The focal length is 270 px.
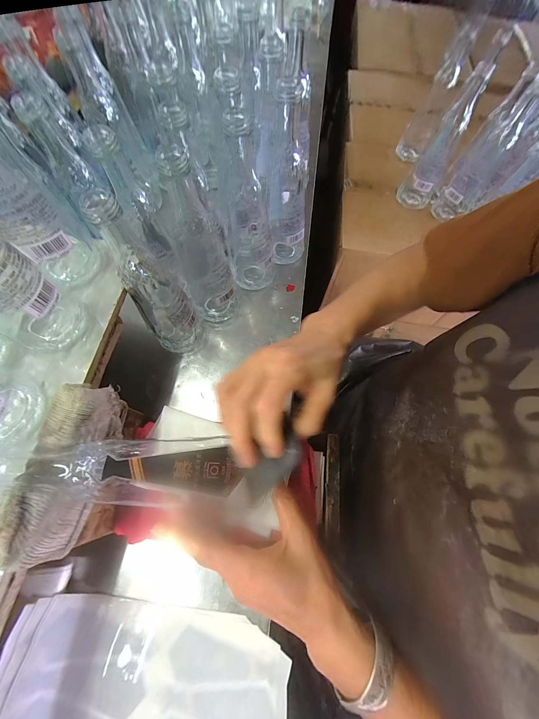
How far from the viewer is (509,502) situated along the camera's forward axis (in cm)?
15.9

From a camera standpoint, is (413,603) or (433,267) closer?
(413,603)

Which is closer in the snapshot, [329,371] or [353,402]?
[329,371]

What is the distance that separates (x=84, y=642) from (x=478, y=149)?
3.184ft

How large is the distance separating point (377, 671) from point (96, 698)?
263 millimetres

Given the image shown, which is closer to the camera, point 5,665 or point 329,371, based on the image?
point 329,371

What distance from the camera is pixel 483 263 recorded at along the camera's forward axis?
24.3 centimetres

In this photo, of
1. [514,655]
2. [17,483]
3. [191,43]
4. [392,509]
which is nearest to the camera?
[514,655]

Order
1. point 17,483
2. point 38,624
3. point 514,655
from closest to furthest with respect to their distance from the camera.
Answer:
point 514,655 → point 17,483 → point 38,624

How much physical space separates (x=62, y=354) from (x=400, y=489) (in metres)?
0.330

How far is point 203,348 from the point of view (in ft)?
1.296

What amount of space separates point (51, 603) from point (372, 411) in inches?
15.00

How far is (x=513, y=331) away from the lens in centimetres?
18.9

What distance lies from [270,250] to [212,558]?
34.9 cm

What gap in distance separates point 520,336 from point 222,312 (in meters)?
0.329

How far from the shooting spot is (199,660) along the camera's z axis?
260mm

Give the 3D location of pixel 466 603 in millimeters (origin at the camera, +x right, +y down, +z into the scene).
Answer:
(122, 152, 168)

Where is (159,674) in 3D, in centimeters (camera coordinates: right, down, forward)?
(-10.5, 30.2, 25.9)

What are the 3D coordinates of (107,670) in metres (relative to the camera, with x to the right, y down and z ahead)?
(-0.156, 0.299, 0.260)

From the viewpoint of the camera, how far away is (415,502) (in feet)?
0.705

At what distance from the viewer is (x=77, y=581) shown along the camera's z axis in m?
0.295

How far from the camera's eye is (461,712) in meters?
0.151

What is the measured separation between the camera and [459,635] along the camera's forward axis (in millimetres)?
164
